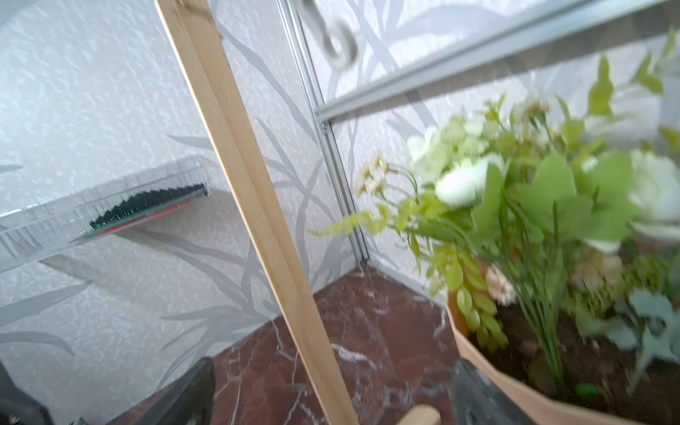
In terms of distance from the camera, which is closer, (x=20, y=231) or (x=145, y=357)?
(x=20, y=231)

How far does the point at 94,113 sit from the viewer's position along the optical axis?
48.5 cm

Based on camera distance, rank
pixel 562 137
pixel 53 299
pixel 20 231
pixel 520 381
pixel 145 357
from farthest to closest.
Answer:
pixel 145 357, pixel 53 299, pixel 20 231, pixel 520 381, pixel 562 137

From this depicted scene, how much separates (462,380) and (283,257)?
0.14m

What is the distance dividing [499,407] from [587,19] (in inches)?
11.03

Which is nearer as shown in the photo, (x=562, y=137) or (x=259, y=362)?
(x=562, y=137)

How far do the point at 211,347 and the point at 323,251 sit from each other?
36.0cm

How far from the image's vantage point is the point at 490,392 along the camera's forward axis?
3.02 inches

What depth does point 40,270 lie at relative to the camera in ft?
1.57

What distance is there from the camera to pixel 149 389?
59.1 cm

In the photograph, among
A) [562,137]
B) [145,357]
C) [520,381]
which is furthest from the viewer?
[145,357]

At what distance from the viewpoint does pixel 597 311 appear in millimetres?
220

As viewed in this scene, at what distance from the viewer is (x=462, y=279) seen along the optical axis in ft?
0.83

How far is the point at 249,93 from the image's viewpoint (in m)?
0.61

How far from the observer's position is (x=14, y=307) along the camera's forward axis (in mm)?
469

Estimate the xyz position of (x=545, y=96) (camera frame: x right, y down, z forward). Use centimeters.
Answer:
(21.3, -11.3, 28.8)

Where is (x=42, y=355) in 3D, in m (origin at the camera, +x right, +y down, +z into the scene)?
(-0.585, 0.262, 0.496)

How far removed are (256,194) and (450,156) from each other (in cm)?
15.7

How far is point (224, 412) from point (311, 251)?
38.3 cm

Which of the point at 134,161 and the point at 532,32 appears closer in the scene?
the point at 532,32

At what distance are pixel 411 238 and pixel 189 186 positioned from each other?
0.48 m

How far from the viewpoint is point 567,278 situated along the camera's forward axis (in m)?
0.21

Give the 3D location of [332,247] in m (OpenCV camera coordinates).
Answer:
(-0.023, 0.094, 0.765)
